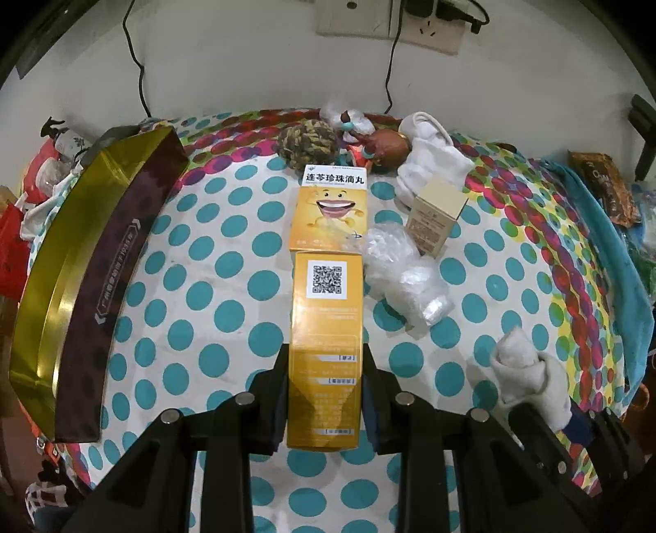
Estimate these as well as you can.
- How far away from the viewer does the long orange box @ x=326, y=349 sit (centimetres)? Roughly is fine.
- Roughly 10 cm.
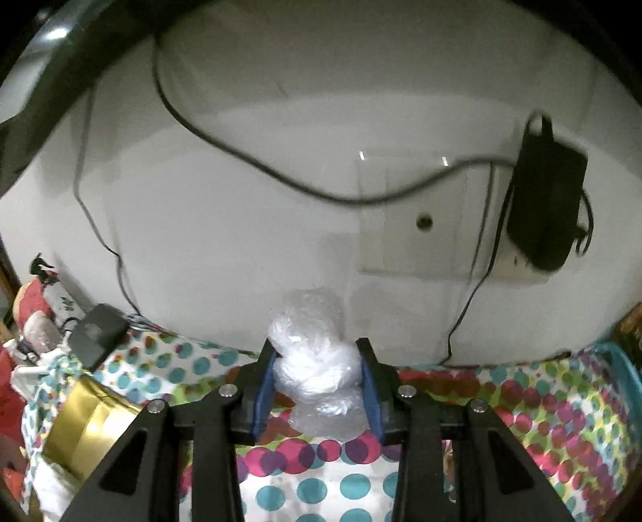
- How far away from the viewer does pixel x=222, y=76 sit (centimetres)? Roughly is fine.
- Roughly 12 cm.
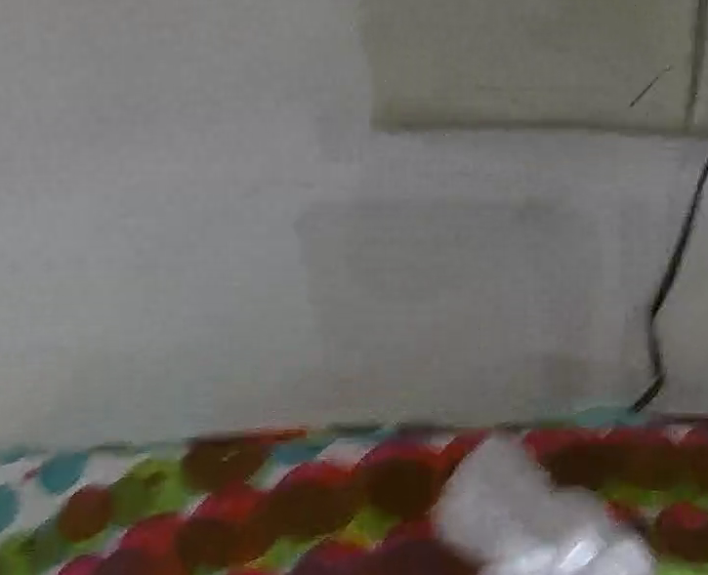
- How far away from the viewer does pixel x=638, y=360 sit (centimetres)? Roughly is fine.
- Roughly 20 cm.
